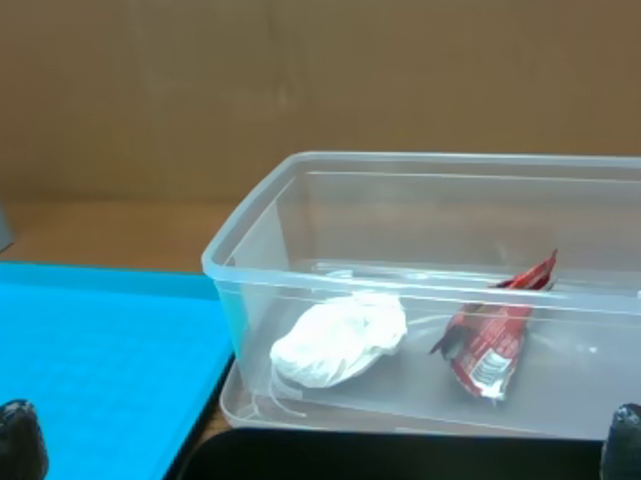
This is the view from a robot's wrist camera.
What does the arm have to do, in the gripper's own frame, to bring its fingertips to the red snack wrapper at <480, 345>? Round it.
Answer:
right: 8 cm, then down: 11 cm, then forward: 18 cm
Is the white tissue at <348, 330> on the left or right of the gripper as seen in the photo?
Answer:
right
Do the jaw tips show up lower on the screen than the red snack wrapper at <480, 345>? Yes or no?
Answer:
yes
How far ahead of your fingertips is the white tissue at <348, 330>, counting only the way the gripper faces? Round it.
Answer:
23 cm
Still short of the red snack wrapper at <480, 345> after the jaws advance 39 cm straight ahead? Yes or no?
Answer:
no
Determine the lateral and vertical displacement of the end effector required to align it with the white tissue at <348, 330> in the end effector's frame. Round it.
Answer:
right: 2 cm, then down: 14 cm
